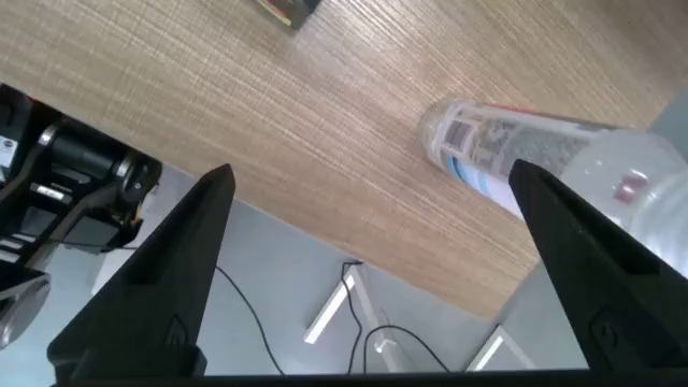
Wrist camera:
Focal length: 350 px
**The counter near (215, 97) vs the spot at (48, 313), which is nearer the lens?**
counter near (215, 97)

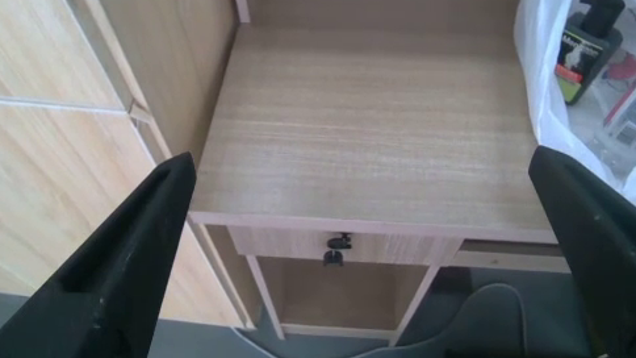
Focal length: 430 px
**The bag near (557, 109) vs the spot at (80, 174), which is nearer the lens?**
bag near (557, 109)

